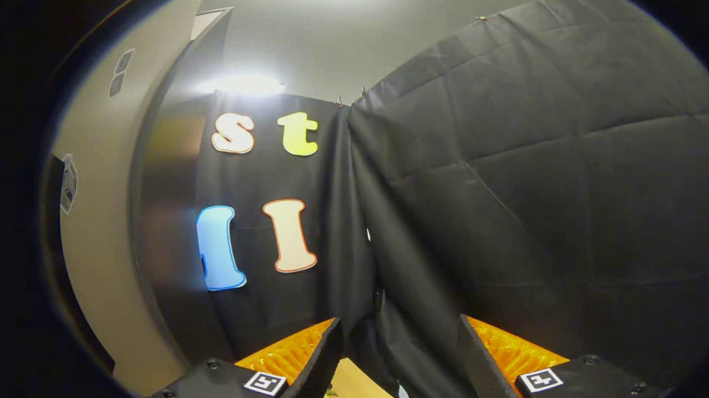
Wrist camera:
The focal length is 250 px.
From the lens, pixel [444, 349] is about 61.4 centimetres away.
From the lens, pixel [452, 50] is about 59.0 centimetres away.
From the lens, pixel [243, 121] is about 86.0 centimetres away.
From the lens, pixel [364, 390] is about 49.0 centimetres away.
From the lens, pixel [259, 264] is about 75.1 centimetres away.
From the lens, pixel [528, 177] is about 41.3 centimetres away.
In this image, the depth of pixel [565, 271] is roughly 32.4 centimetres.
